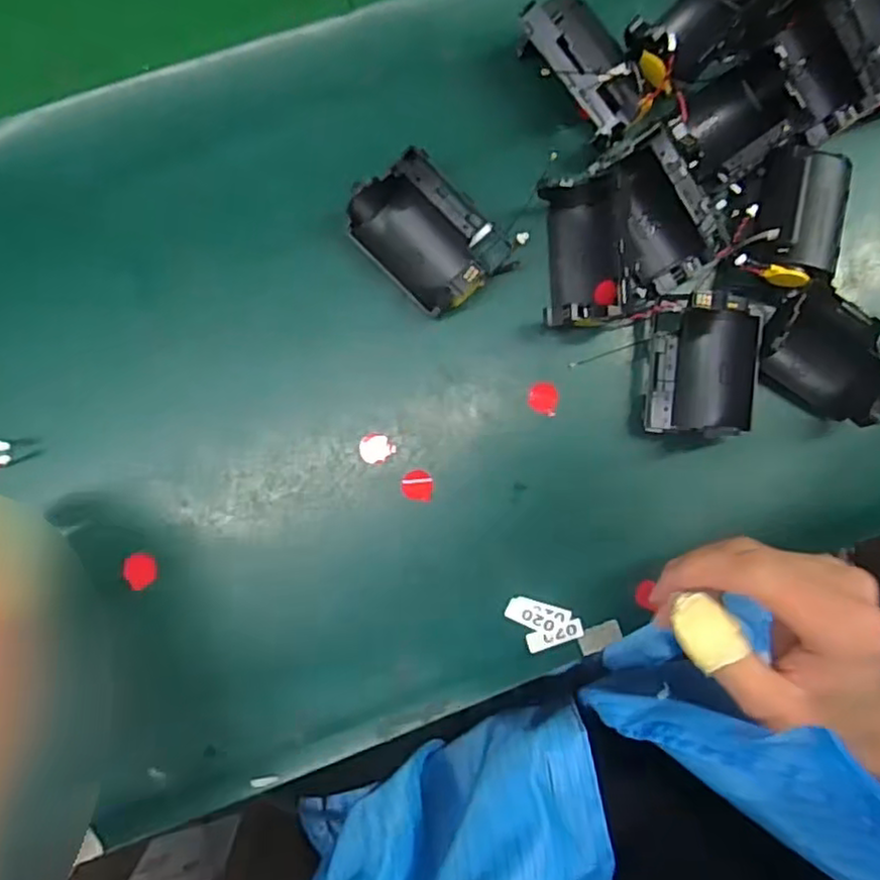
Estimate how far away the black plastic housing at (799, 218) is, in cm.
36.5
